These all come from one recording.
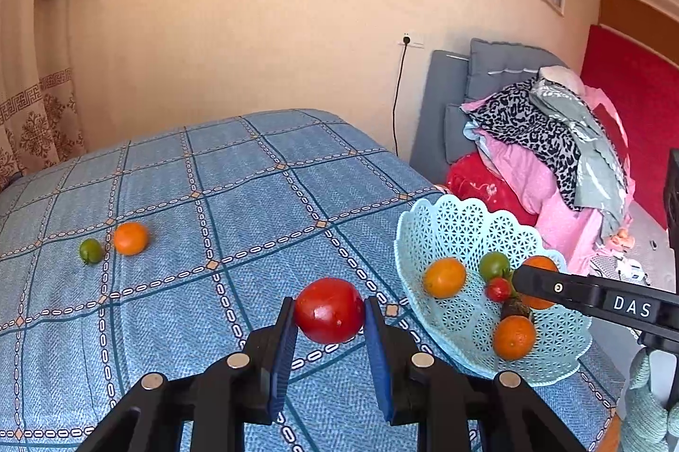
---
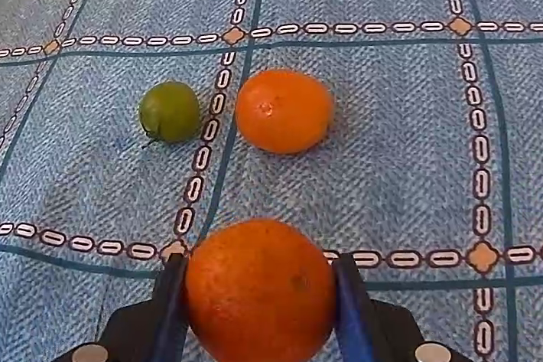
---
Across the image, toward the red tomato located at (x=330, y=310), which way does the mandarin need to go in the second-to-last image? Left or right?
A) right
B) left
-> A)
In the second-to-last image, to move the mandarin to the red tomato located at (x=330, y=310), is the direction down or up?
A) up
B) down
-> B)
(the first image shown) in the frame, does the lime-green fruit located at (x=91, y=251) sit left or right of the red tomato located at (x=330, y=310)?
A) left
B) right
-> A)
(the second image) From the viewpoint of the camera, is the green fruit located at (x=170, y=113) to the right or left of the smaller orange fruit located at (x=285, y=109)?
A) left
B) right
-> A)
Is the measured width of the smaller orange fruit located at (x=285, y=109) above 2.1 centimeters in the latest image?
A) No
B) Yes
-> B)
